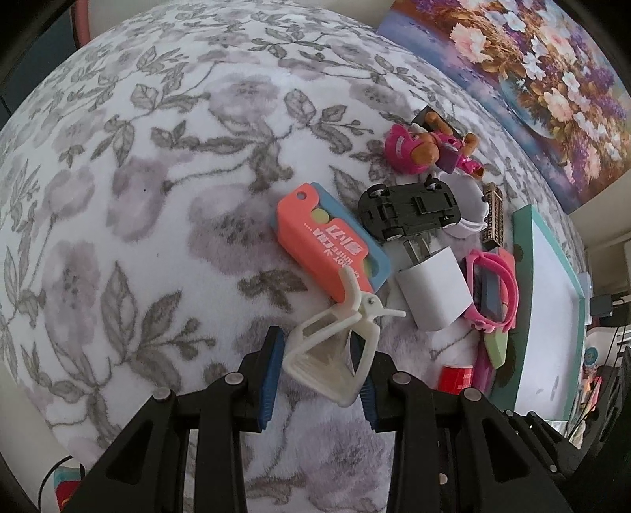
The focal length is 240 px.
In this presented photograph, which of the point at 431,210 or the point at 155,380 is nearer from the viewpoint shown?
the point at 155,380

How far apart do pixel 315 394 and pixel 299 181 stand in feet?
0.425

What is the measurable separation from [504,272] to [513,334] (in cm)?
6.9

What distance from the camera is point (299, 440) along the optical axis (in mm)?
114

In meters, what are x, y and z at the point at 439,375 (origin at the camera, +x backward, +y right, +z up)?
(-0.146, 0.090, -0.075)

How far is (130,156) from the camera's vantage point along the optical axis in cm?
12.1

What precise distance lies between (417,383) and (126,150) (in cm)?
22.2

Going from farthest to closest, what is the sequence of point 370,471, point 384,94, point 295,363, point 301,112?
point 384,94 → point 301,112 → point 370,471 → point 295,363

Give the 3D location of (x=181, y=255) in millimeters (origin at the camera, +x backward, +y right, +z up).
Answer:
(-120, -74, 9)

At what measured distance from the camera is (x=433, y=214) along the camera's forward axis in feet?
0.466

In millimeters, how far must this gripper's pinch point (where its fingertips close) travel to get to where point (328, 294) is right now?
24

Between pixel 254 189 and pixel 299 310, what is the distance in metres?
0.078

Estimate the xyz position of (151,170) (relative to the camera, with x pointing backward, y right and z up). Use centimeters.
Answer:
(-12.4, -10.8, 6.7)

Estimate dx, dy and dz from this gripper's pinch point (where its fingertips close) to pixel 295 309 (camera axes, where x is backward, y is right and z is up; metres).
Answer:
(0.000, -0.010, 0.014)

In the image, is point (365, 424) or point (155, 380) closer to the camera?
point (155, 380)

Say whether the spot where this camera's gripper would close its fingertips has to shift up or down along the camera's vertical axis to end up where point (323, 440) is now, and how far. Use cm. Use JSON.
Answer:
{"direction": "down", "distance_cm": 6.4}

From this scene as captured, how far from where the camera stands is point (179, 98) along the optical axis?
0.460 ft

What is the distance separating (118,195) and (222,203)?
0.249 ft

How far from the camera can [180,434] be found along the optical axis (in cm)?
5.6

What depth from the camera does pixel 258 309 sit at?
0.125 metres

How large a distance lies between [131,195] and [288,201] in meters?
0.105

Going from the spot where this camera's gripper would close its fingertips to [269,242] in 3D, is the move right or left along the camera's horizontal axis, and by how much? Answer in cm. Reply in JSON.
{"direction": "left", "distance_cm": 2.5}

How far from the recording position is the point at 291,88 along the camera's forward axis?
0.169m

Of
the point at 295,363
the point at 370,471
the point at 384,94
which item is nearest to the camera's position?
the point at 295,363

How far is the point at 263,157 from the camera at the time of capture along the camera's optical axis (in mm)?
146

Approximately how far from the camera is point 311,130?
6.37 inches
